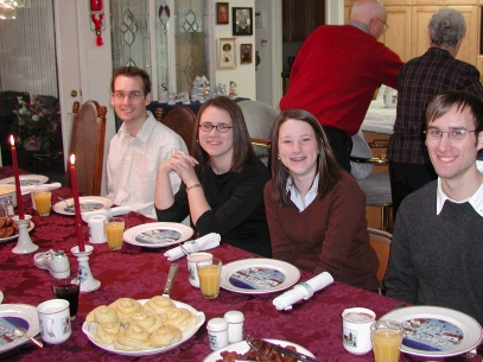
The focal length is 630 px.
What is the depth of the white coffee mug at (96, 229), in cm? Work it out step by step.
Endpoints: (97, 214), (97, 244)
Actual size ~ 10.2 cm
Size in pixels = 244 - 214 = 30 px
Distance = focal length * actual size / size in pixels = 630 * 10.2 / 30 = 214.2 cm
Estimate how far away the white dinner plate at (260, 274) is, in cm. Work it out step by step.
Endpoints: (220, 276), (300, 276)
Actual size ~ 22.8 cm
Size in pixels = 300 - 220 = 80 px
Distance = focal length * actual size / size in pixels = 630 * 22.8 / 80 = 179.6 cm
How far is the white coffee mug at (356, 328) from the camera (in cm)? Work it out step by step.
Endpoints: (358, 307), (358, 355)
Actual size ~ 10.5 cm
Size in pixels = 355 - 307 = 48 px
Distance = focal length * actual size / size in pixels = 630 * 10.5 / 48 = 137.8 cm
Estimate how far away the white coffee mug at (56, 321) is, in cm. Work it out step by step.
Endpoints: (54, 298), (54, 344)
Actual size ~ 10.4 cm
Size in pixels = 344 - 298 = 46 px
Distance = focal length * actual size / size in pixels = 630 * 10.4 / 46 = 142.4 cm
